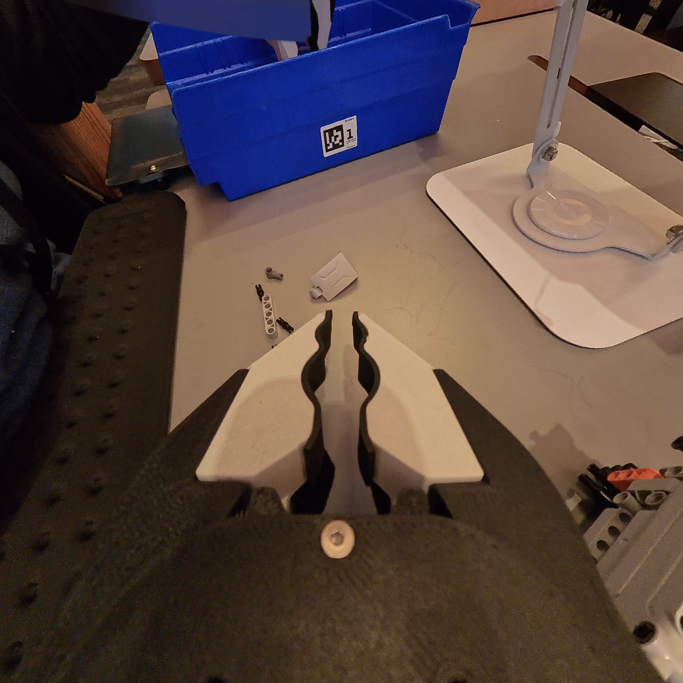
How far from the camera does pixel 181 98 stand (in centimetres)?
22.4

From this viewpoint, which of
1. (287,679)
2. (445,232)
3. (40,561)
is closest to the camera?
(287,679)

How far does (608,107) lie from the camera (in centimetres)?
35.4

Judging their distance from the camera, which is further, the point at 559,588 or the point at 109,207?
the point at 109,207

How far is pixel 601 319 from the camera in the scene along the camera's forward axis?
204mm

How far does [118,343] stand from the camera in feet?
0.686

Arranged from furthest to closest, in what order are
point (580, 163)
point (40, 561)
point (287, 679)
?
point (580, 163) > point (40, 561) > point (287, 679)

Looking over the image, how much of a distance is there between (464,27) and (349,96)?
0.117 m

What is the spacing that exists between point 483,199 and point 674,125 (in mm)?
247

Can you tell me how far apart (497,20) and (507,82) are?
0.800ft

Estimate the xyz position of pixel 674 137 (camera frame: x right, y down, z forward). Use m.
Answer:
(0.351, -0.215, 0.302)

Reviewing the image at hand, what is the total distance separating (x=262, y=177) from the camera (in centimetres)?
30.5

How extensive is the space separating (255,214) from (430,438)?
11.80 inches

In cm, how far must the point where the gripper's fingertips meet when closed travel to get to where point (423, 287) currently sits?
11.2

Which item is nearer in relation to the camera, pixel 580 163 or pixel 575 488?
pixel 575 488

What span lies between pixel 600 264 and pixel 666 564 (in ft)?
0.746

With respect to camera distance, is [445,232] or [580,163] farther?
[580,163]

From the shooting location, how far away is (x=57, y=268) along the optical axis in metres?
0.261

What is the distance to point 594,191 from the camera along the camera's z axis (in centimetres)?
26.7

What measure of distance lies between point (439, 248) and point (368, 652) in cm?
26.4

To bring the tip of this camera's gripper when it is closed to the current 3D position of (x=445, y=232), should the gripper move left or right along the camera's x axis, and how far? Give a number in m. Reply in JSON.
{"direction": "right", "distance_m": 0.096}

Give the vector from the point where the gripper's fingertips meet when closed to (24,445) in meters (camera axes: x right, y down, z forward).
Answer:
(-0.196, 0.079, 0.024)

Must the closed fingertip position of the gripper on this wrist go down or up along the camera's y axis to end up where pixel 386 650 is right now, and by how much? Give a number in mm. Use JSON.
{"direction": "down", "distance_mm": 56}

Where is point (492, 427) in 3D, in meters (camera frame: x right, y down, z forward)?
(0.040, 0.023, 0.075)

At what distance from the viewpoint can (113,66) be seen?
35.9 cm

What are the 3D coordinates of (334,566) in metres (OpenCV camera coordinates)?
(-0.001, 0.036, 0.046)

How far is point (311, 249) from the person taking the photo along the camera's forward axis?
0.884ft
